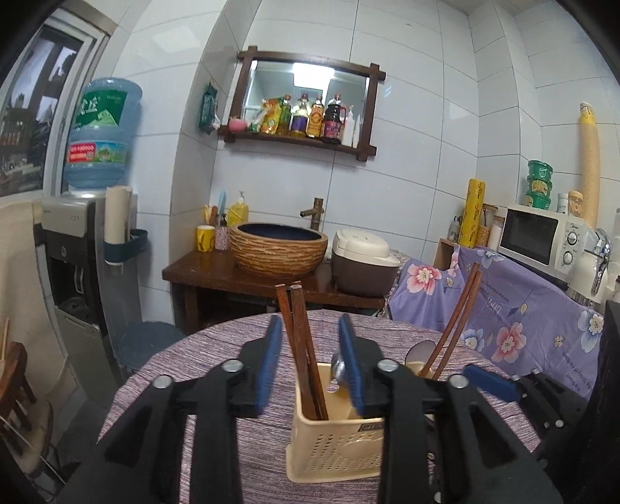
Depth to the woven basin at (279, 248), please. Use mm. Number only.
752
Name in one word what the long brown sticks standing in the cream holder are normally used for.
Eating
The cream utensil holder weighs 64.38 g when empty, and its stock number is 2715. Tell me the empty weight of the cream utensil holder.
The cream utensil holder weighs 64.38 g when empty.
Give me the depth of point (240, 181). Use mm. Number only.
1091
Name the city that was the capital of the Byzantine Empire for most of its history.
Constantinople was the capital of the Byzantine Empire for most of its history.
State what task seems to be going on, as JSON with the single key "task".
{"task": "handling utensils in a holder on the table"}
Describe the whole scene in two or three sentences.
A gripper reaches over a cloth-covered table toward a cream plastic holder with chopsticks and spoons in it. Behind it, a room with white tiled walls has a round basin on a wooden counter, a mirror with a shelf of bottles, and a water dispenser on the left. On the right, a microwave sits on a surface draped in a purple floral cloth.
